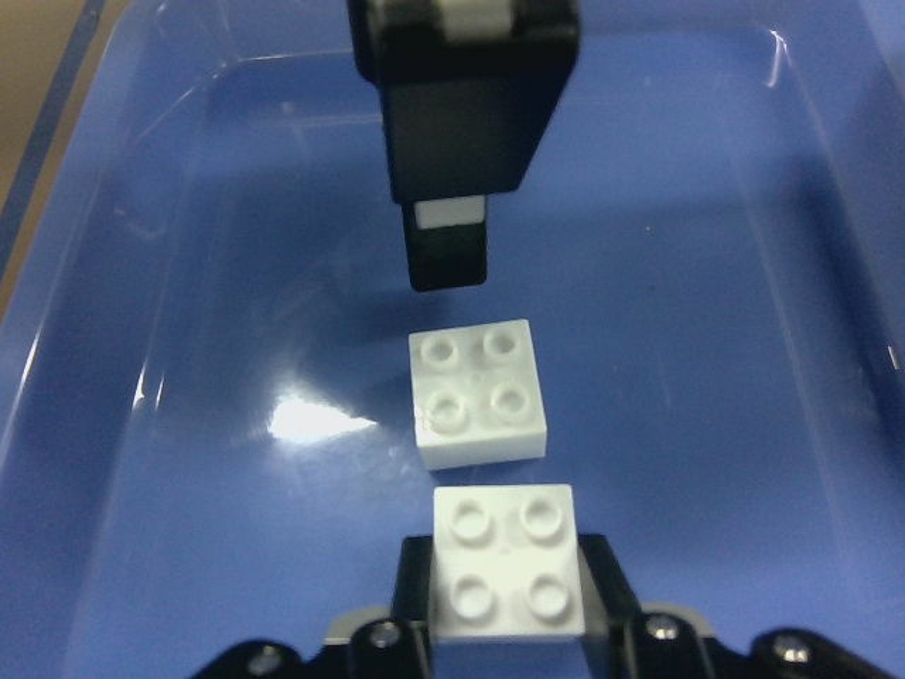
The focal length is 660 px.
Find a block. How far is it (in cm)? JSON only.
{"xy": [475, 385], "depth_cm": 16.6}
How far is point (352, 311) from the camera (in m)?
0.204
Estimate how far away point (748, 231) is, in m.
0.204
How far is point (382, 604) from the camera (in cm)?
16.3
